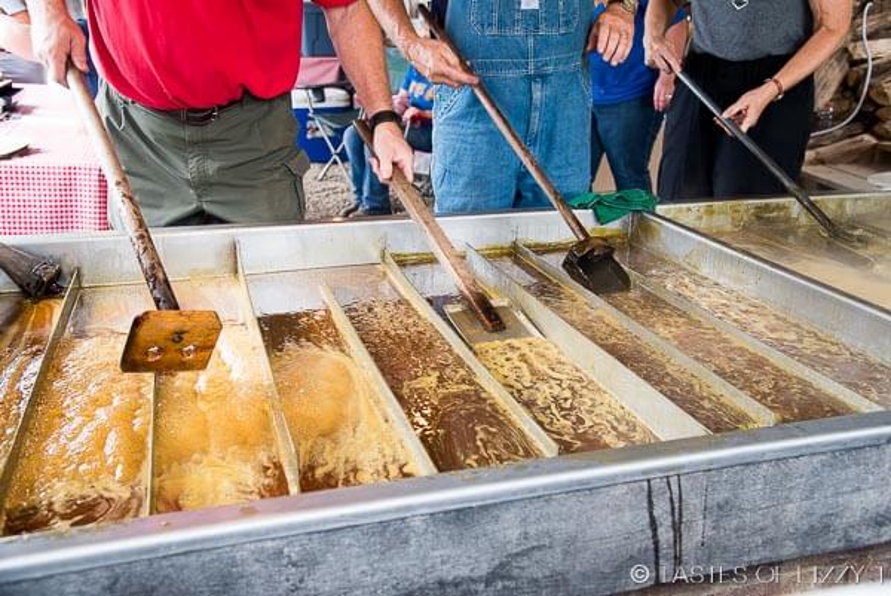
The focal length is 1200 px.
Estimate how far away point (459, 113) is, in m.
2.406
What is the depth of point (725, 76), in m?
2.740
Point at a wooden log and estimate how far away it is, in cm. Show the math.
Pixel: (842, 150)
Endpoints: (805, 161), (878, 141)
Size in the image = √((878 - 805)² + (161 - 141)²) = 76 px
Physical size ≈ 24.4 cm
Distance from the camera = focal length × physical size / size in the image = 1200 × 24.4 / 76 = 385.3 cm
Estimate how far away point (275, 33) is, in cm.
204.7
